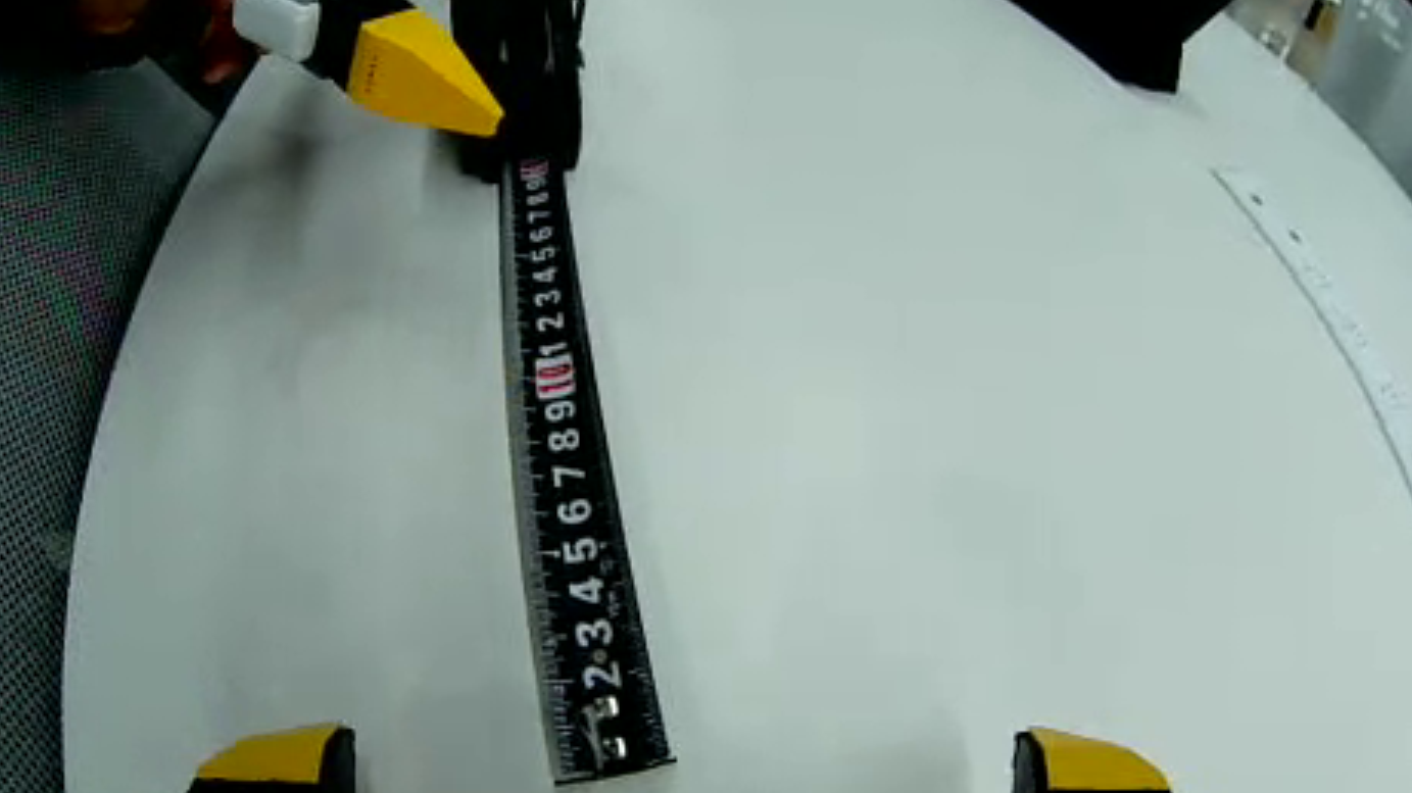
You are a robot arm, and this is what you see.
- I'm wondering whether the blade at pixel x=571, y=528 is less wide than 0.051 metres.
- yep
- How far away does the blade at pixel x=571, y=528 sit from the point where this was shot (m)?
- 0.149 metres
